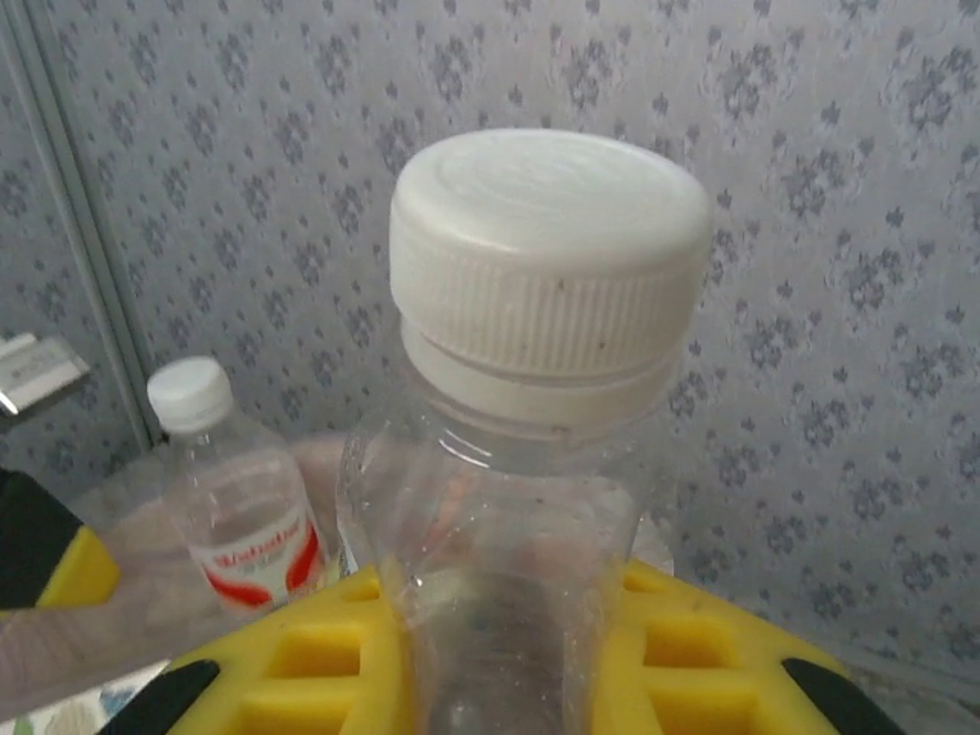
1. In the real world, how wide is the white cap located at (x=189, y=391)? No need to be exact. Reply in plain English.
About 32 millimeters, judging by the image.
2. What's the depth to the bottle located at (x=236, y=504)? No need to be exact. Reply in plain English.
That's 293 millimeters.
